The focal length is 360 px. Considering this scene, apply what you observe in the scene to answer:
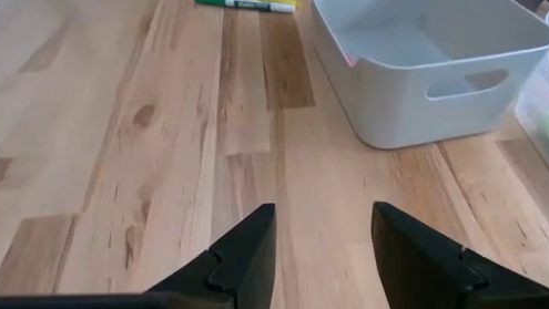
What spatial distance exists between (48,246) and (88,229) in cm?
2.5

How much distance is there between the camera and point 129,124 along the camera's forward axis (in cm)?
31.8

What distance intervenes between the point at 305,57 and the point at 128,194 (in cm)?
22.0

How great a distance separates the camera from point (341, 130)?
0.971 ft

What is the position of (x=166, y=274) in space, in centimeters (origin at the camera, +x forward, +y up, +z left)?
(22.0, -7.3, 6.5)

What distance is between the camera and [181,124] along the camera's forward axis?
31.3cm

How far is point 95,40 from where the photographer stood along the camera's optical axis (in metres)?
0.425

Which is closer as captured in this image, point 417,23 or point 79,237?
point 79,237

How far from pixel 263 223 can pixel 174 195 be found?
0.185m

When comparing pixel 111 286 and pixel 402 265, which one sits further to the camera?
pixel 111 286

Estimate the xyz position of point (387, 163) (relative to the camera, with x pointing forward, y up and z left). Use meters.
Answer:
(0.268, -0.007, -0.086)

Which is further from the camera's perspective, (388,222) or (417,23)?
(417,23)

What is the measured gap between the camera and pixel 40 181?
0.279 meters

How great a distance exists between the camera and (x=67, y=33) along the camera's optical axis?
0.439 meters

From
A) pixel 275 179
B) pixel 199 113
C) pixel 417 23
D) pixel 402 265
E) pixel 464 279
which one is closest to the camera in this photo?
pixel 464 279

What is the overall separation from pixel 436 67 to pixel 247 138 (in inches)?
5.98

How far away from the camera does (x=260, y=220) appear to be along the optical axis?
9.1 cm

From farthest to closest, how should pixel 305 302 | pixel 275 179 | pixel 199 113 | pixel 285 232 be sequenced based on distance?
pixel 199 113, pixel 275 179, pixel 285 232, pixel 305 302

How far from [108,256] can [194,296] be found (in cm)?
20.2

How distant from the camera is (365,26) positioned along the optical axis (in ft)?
1.291

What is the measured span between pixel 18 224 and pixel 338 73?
0.262 metres

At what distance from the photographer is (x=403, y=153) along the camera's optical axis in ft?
0.896

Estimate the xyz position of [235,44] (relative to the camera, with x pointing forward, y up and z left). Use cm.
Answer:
(39.9, 12.1, 4.2)
